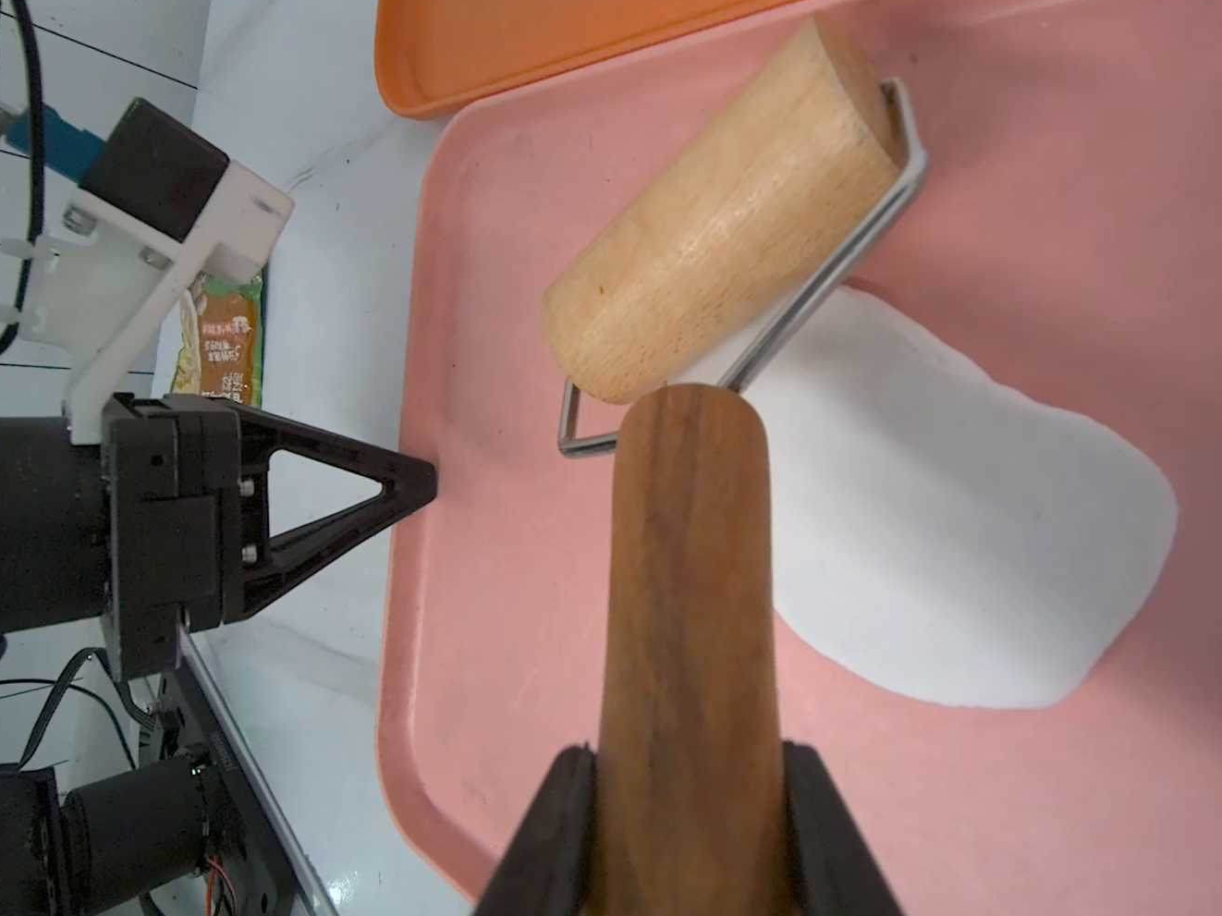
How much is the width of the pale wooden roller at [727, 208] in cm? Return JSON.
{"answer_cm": 4.0}
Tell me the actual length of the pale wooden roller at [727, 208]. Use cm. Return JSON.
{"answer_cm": 9.8}
